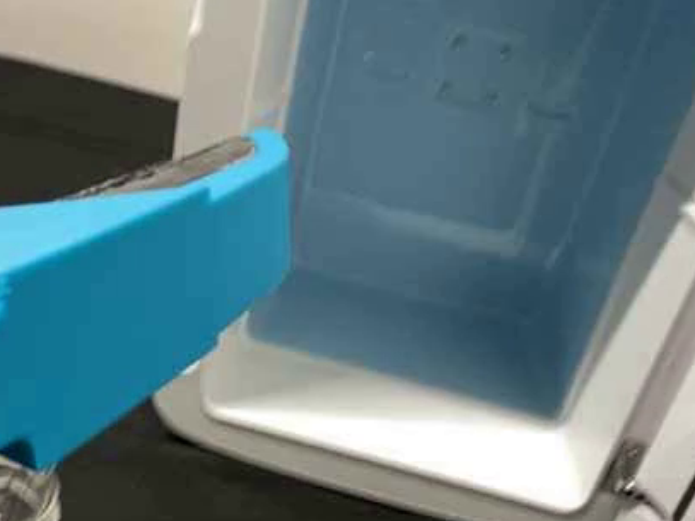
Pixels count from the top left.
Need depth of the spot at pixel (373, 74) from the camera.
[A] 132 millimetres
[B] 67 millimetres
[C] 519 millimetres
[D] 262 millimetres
C

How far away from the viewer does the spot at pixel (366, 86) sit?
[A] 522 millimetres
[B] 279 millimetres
A

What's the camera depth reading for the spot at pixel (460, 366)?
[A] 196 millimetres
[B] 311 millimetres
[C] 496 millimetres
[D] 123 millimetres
C

